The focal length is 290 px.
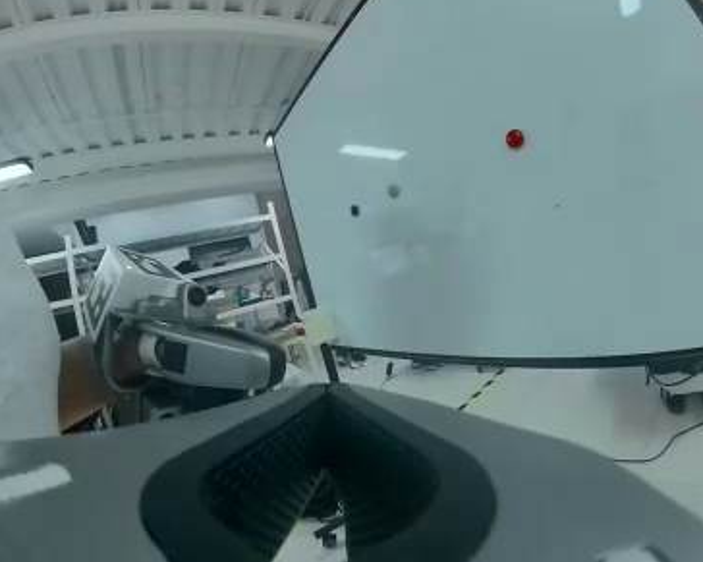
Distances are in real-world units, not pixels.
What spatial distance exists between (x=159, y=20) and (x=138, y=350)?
204.2 centimetres

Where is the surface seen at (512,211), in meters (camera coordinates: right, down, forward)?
(0.271, -0.111, 0.447)

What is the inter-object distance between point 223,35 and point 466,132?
185.1 centimetres

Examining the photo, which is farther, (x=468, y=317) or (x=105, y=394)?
(x=468, y=317)

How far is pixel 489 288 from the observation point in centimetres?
52.1

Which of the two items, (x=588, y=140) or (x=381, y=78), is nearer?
(x=588, y=140)

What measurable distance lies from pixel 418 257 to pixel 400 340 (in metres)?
0.239

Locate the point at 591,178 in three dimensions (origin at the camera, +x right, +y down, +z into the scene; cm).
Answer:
(34.4, -13.6, 33.4)

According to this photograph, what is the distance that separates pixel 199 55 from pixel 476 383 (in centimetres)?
308.3

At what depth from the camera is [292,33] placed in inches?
61.36

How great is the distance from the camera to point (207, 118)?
2.372 metres

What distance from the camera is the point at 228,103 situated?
2.266m

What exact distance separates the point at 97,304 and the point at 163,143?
3121mm

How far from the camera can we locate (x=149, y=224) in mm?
3190

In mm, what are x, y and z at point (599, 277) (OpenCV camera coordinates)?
(364, 3, 360)

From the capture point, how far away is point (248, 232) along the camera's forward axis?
3.017 metres

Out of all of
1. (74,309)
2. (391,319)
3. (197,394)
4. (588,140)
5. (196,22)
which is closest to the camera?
(197,394)

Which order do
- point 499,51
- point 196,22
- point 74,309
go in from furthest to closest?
point 74,309
point 196,22
point 499,51

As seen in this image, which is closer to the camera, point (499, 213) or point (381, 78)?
point (499, 213)

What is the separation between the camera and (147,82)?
1617 mm

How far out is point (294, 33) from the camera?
1563 mm

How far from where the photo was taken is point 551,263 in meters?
0.417

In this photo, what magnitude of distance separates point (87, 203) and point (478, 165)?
3398mm
